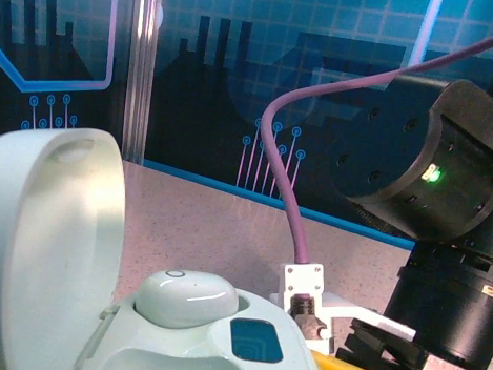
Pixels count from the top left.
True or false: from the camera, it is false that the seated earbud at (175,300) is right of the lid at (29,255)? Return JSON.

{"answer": "false"}

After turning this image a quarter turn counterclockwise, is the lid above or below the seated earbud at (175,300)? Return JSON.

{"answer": "below"}

